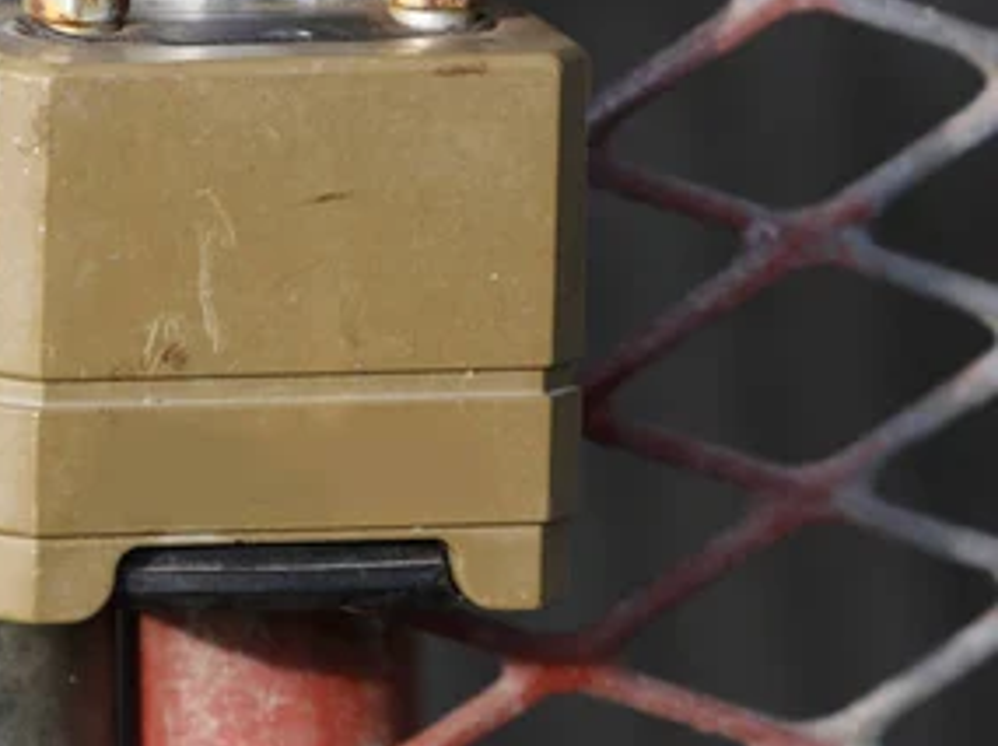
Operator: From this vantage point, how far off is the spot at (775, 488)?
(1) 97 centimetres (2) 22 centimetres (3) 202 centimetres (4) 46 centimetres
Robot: 4
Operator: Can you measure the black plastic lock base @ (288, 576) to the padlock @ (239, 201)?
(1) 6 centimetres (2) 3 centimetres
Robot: 2
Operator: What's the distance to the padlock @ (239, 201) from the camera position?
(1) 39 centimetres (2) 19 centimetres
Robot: 1
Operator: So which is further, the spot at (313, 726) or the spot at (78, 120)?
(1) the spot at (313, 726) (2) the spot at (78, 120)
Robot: 1
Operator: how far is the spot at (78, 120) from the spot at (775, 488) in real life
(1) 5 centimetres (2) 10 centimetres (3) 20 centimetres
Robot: 2
